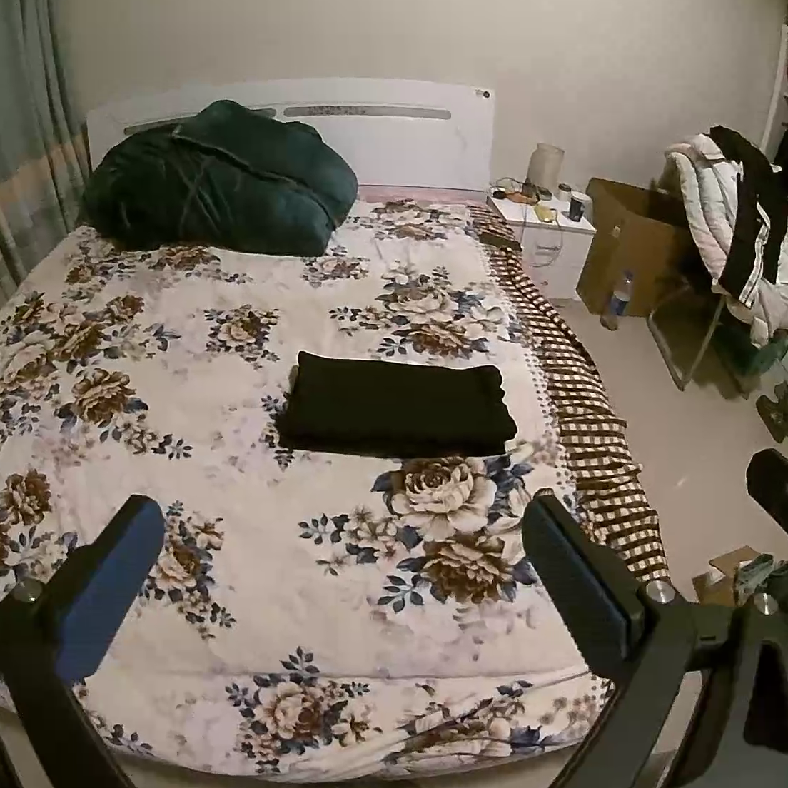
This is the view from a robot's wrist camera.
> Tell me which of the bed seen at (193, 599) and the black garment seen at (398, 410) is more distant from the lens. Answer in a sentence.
Of the bed seen at (193, 599) and the black garment seen at (398, 410), the one farther from the camera is the black garment.
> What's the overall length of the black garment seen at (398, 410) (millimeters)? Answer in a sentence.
The overall length of the black garment seen at (398, 410) works out to 434 millimeters.
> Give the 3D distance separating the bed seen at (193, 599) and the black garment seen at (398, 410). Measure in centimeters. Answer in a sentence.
The distance separating the bed seen at (193, 599) and the black garment seen at (398, 410) is roughly 49.7 centimeters.
